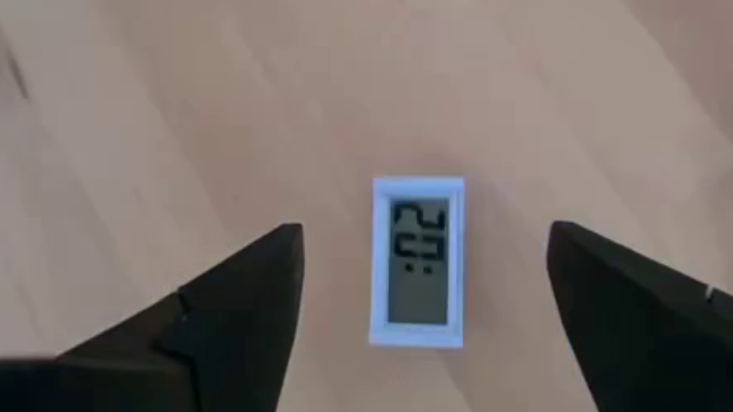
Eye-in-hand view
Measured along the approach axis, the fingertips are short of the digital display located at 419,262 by 0.079 m.
